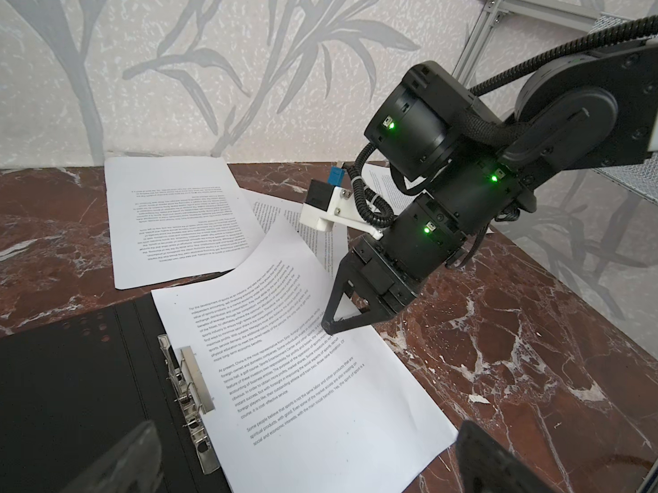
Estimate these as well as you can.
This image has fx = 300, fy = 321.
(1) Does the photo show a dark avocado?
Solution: no
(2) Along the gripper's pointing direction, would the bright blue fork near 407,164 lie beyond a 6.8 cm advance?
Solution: can't see any bright blue fork
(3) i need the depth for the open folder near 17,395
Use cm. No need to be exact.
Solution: 27 cm
